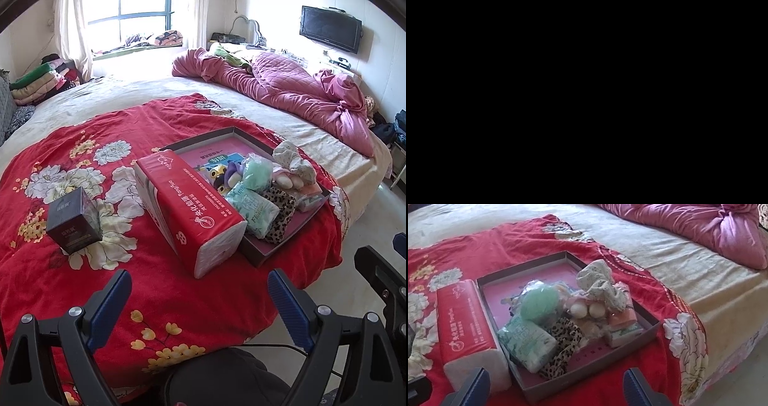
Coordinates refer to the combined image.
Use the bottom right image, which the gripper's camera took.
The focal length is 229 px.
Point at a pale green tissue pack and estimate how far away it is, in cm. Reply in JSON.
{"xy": [528, 342], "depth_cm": 28.4}
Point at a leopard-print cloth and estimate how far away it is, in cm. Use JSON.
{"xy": [563, 349], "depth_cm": 28.8}
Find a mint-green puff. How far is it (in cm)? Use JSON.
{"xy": [539, 300], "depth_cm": 29.9}
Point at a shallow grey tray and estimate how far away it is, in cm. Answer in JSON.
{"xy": [588, 366], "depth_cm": 28.0}
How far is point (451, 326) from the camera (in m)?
0.28
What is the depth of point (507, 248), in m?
0.64
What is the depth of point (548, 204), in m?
1.04
